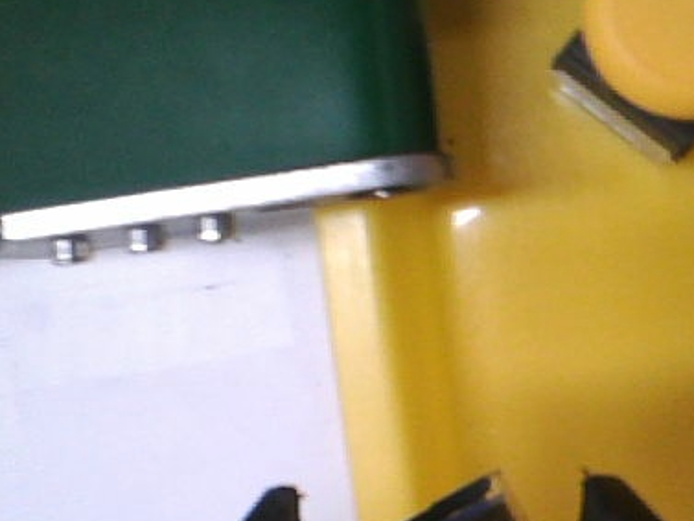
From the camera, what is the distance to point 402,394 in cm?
20.3

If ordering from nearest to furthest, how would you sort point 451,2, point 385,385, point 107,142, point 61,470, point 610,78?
point 610,78
point 107,142
point 385,385
point 451,2
point 61,470

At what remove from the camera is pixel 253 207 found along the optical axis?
0.550 ft

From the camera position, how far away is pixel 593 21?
14.9 centimetres

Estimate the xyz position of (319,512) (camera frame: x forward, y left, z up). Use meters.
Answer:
(0.237, 0.007, -0.066)

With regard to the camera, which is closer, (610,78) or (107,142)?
(610,78)

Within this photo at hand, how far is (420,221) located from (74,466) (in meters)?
0.11

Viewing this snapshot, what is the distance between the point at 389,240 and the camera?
0.20 metres

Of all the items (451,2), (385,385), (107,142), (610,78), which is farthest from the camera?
(451,2)

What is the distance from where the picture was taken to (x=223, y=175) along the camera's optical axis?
167 mm

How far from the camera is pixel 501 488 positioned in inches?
4.24

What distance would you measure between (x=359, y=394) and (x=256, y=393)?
0.149 ft

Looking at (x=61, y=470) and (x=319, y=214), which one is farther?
(x=61, y=470)

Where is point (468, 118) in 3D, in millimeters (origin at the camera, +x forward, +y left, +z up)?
(226, -30, 35)

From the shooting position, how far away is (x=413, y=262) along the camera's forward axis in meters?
0.22

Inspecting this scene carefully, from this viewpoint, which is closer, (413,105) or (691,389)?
(413,105)

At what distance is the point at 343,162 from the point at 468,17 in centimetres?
8.1

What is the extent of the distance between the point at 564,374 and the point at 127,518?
12.2 cm

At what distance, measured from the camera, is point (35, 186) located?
174 millimetres

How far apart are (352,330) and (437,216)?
0.138ft

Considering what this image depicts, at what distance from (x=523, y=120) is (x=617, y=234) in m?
0.04

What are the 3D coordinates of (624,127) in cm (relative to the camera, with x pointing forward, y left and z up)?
(20.8, -6.4, 3.1)

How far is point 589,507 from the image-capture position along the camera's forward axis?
10.2 centimetres
